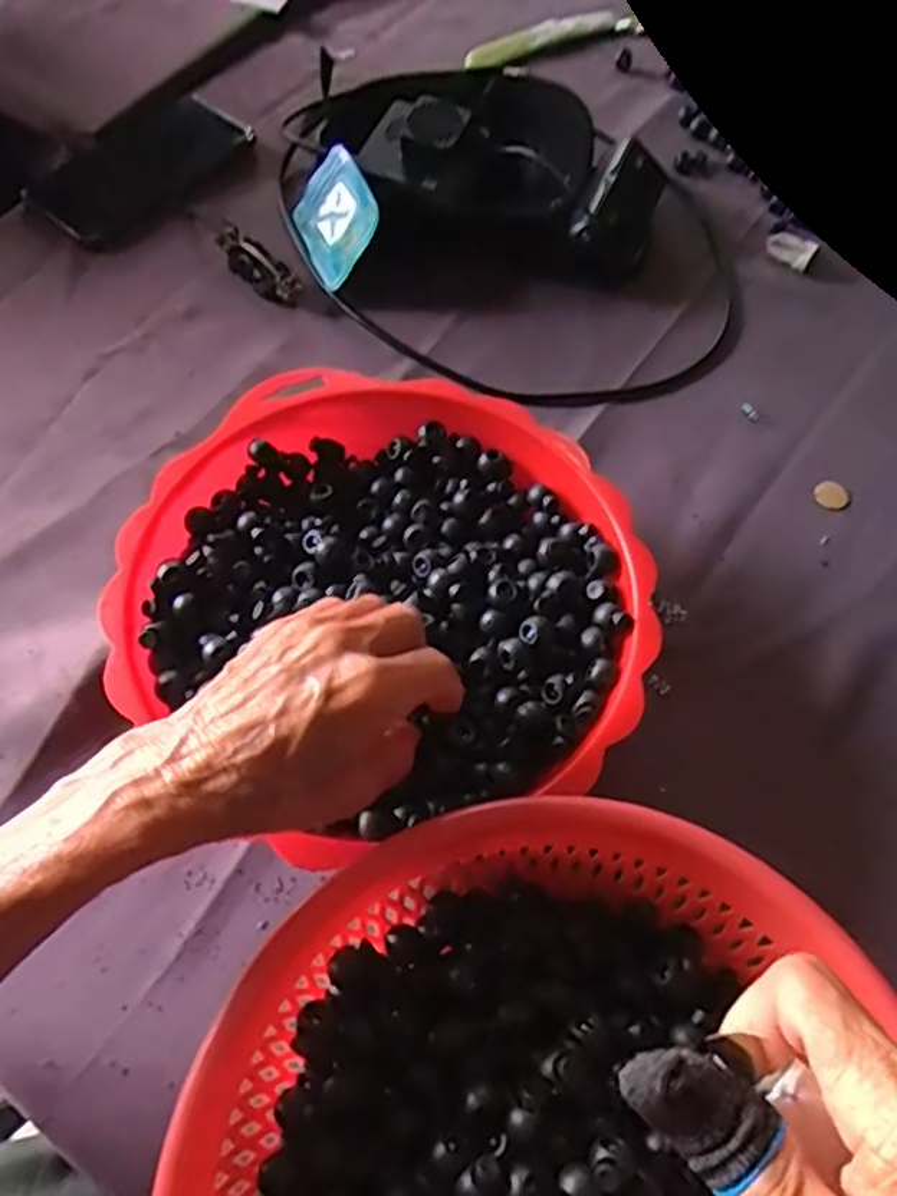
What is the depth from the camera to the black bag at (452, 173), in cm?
58.3
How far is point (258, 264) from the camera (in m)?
0.550
